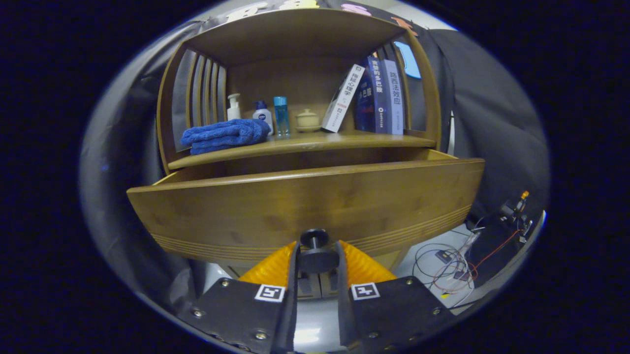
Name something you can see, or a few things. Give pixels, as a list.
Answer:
- round dark drawer knob (315, 239)

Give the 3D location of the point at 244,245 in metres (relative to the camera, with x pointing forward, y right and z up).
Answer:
(0.145, -0.077, -0.075)

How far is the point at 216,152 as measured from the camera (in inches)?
9.67

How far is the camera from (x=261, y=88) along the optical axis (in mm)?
461

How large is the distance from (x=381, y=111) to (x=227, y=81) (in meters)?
0.567

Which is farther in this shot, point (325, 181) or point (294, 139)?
point (294, 139)

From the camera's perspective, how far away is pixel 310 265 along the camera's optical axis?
114 mm

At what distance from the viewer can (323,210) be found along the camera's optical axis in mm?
137

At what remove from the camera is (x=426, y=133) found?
275 mm

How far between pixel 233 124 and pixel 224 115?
0.944ft

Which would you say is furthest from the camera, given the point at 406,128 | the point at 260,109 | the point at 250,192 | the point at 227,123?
the point at 260,109

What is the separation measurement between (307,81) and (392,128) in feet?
1.210

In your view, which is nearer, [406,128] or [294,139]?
[294,139]

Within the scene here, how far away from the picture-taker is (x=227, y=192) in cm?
12.5

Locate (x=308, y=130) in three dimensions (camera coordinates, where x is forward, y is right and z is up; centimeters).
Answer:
(45.3, -3.0, 18.0)

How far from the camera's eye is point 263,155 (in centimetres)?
22.8

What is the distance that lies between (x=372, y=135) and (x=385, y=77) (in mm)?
205

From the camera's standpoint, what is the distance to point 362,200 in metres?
0.138
